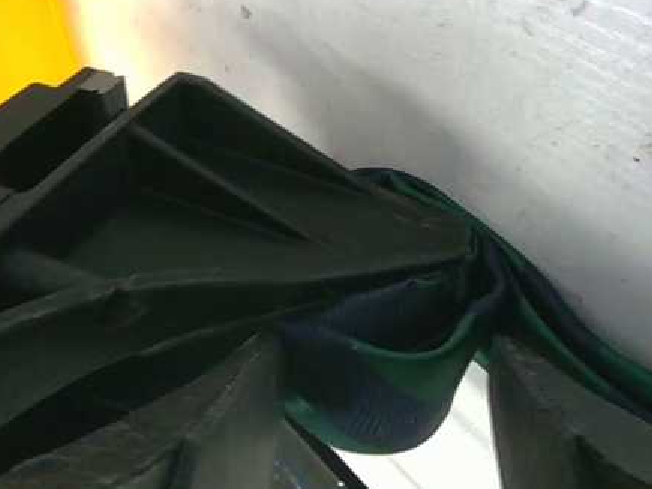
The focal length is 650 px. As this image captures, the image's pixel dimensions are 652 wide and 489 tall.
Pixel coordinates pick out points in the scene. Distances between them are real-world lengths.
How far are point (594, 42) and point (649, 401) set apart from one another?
7.6 cm

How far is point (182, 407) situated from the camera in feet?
0.32

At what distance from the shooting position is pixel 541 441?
0.10 m

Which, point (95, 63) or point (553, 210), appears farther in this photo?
point (95, 63)

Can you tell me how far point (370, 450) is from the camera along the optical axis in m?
0.14

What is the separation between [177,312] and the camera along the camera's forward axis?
4.98 inches

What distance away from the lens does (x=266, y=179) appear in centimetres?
15.9

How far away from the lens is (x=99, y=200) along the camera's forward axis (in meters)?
0.14

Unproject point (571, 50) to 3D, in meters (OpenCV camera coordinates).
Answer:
(0.045, -0.036, 0.117)

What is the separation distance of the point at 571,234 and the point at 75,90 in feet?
0.38

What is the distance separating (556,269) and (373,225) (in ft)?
0.14

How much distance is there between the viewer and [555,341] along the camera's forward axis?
0.480 feet

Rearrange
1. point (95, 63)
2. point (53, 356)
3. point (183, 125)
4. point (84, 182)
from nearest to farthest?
point (53, 356) < point (84, 182) < point (183, 125) < point (95, 63)

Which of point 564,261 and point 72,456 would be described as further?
point 564,261

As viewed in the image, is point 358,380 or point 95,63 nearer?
point 358,380

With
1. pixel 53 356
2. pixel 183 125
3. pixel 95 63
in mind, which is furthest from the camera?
pixel 95 63

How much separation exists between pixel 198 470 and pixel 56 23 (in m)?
0.32

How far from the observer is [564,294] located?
0.484ft

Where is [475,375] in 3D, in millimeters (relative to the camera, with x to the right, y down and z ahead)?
(46, 40, 195)

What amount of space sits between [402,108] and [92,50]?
23.1 cm

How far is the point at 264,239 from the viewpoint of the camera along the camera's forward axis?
145 millimetres

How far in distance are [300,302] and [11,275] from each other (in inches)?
2.09

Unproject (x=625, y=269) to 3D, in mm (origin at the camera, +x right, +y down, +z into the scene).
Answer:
(62, 5, 129)
